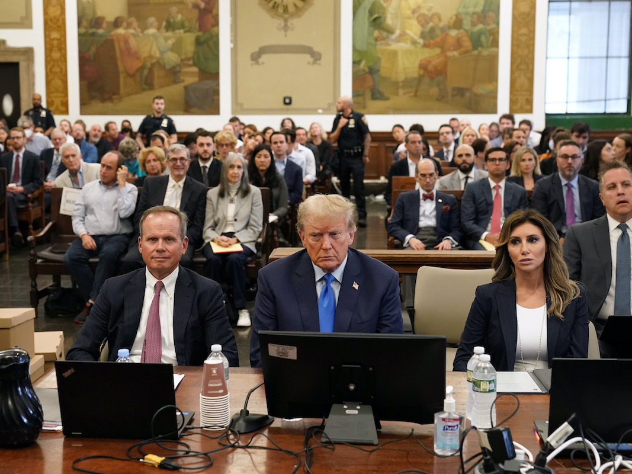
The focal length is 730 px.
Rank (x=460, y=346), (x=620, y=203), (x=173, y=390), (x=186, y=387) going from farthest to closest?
(x=620, y=203) > (x=460, y=346) > (x=186, y=387) > (x=173, y=390)

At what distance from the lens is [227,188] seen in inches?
247

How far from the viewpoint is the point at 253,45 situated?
47.1 ft

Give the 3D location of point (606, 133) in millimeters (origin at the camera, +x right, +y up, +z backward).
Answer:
(5638, 2004, -14281)

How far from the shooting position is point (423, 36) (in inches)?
561

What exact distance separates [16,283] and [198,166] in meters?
2.11

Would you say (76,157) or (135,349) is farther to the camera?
(76,157)

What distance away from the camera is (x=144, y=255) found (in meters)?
3.11

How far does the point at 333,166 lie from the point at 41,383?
384 inches

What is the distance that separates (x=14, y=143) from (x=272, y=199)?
4.03 m

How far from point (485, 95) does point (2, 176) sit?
933 centimetres

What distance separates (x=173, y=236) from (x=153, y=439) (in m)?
1.16

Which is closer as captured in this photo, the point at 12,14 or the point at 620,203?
the point at 620,203

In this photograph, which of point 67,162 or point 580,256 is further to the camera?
point 67,162

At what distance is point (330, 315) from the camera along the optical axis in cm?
290

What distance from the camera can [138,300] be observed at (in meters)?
3.00

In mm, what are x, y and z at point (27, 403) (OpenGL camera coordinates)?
(-818, -471, -2078)

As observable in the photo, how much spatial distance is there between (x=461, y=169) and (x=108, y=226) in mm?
3559

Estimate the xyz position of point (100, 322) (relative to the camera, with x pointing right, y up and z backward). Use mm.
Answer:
(-881, -347, -2996)

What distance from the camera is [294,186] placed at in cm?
869

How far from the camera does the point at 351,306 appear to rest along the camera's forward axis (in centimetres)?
284

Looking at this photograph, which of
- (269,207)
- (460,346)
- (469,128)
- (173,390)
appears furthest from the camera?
(469,128)

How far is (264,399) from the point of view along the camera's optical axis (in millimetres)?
2407
